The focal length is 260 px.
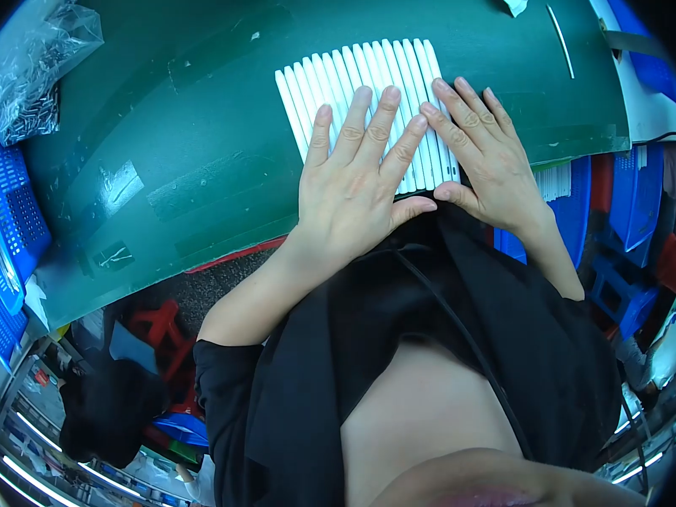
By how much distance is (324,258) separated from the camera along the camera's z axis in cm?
23.6

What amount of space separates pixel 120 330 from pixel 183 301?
1.447ft

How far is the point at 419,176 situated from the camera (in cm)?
24.6

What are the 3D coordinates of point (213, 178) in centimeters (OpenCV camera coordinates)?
(-13.1, -8.2, 24.7)

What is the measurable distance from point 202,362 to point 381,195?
0.278 metres

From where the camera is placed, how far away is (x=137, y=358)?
3.126ft

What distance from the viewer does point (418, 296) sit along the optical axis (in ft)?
0.707

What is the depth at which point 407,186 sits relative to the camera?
0.250 metres

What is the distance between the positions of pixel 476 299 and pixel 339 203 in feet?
0.469

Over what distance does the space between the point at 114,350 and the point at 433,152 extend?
1671 mm

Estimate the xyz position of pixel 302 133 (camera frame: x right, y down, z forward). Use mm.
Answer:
(-33, -113, 225)

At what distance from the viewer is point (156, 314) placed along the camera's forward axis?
1325mm

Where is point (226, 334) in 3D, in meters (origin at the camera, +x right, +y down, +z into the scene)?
(-0.129, 0.094, 0.273)

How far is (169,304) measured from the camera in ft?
4.651

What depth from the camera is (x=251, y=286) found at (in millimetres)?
258

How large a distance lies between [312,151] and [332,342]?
0.163 metres

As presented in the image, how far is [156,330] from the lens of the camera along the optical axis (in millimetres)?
1219

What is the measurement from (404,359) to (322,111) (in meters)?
0.209
